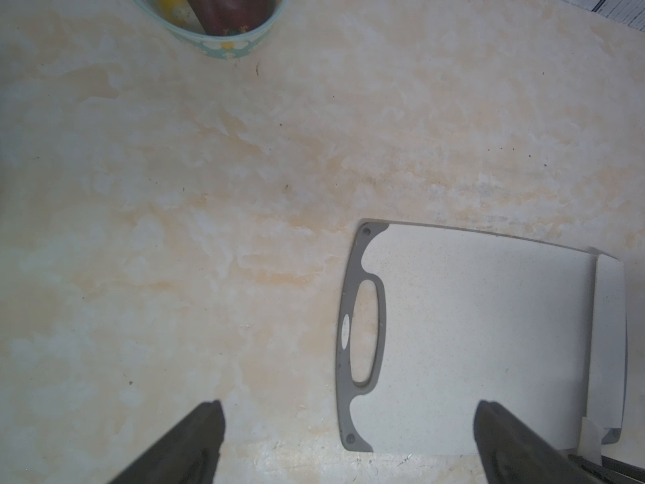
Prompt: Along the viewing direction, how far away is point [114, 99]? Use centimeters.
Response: 23.4 cm.

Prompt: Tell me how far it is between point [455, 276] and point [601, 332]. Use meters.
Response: 0.199 m.

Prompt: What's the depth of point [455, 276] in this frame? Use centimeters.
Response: 26.7 cm.

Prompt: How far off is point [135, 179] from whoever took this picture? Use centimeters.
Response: 23.0 cm.

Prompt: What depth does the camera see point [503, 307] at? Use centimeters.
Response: 27.3 cm.

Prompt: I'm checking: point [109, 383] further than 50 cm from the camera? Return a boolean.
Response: False

